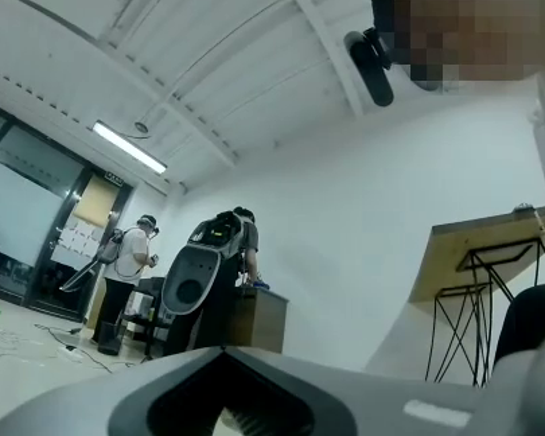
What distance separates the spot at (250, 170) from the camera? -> About 276 centimetres.
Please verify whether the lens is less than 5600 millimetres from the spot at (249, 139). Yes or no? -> Yes.
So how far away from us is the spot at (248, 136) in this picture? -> The camera is 279 centimetres from the spot at (248, 136).
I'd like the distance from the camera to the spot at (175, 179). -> About 340 centimetres from the camera.
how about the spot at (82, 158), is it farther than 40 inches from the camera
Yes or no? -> Yes.
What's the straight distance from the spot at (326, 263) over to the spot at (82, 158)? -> It's about 382 centimetres.
